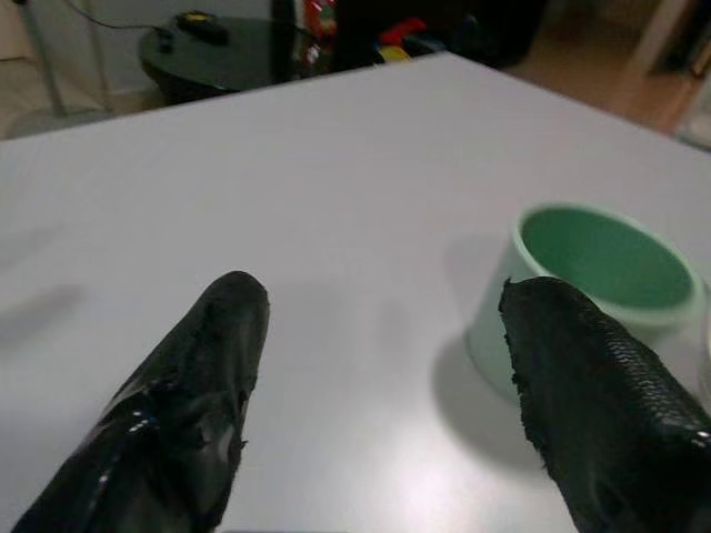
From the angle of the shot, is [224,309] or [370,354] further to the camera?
[370,354]

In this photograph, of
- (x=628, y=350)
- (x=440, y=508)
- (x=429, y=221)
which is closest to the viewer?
(x=628, y=350)

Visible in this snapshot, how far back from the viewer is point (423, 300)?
294 mm

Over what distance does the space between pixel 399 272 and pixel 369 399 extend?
0.332 ft

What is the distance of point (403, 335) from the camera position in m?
0.272

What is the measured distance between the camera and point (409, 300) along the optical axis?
0.962 feet

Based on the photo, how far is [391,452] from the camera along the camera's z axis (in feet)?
0.715

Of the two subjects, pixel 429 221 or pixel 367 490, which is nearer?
pixel 367 490

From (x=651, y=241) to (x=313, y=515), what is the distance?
8.42 inches

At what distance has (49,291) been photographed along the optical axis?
0.860 feet

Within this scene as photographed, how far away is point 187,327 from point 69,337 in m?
0.210

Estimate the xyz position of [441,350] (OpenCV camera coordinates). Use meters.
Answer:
(0.050, 0.053, 0.266)

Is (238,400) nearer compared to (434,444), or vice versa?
(238,400)

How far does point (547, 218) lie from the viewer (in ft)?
0.817

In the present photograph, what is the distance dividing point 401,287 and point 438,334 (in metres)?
0.044

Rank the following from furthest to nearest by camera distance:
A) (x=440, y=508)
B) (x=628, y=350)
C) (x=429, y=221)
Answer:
(x=429, y=221)
(x=440, y=508)
(x=628, y=350)

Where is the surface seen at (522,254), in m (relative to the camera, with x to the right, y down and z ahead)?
(0.078, -0.003, 0.213)

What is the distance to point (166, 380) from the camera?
0.064 metres

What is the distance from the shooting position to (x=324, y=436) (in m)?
0.220

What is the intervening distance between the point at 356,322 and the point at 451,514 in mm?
115

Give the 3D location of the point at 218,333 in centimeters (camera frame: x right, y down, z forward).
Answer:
(-2.4, 1.2, 7.7)

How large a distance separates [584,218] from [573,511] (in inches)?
8.36

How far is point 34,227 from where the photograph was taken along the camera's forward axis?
30.1 cm
